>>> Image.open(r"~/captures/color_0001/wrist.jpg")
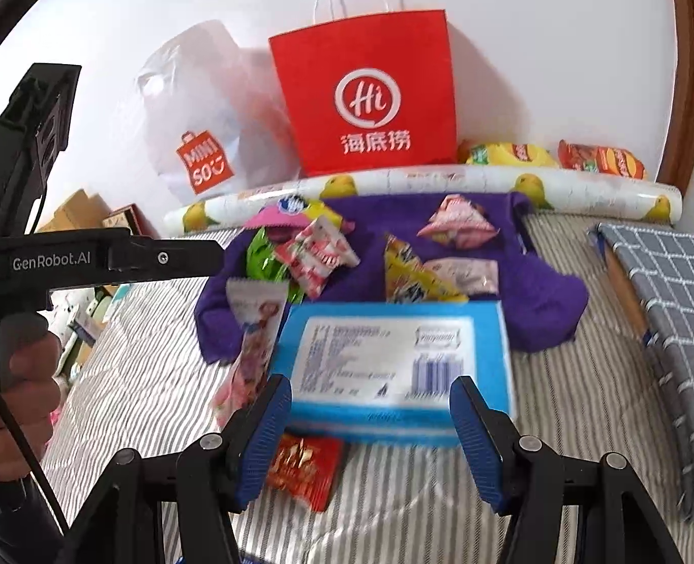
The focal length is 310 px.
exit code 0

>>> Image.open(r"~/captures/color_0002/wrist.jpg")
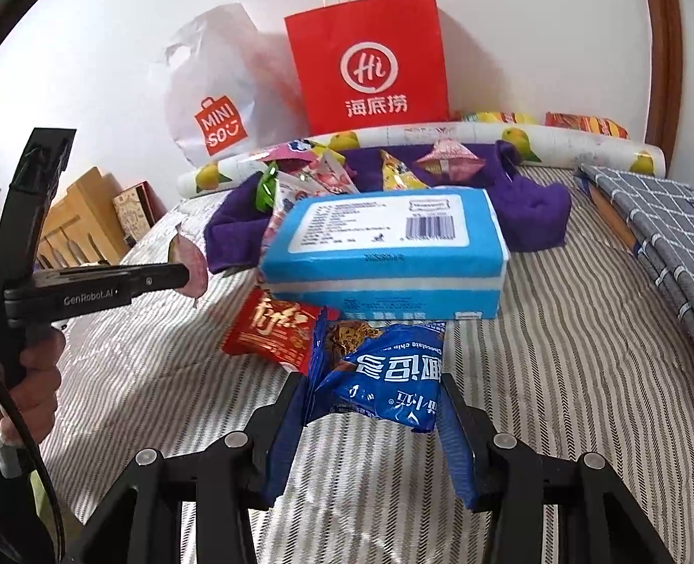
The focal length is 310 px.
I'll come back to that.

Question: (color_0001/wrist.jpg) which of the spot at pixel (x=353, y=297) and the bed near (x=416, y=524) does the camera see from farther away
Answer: spot at pixel (x=353, y=297)

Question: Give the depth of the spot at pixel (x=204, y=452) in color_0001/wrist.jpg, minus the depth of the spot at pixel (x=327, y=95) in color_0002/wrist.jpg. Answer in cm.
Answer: -36.5

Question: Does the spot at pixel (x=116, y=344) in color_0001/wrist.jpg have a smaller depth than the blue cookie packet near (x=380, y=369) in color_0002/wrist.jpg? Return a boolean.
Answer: false

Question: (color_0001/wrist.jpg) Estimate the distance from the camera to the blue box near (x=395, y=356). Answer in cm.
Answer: 18.6

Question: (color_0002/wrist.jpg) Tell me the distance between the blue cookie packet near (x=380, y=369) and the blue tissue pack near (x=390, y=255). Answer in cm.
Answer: 8.6

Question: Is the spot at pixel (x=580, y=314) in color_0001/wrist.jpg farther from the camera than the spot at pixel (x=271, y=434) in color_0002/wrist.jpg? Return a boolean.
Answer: true

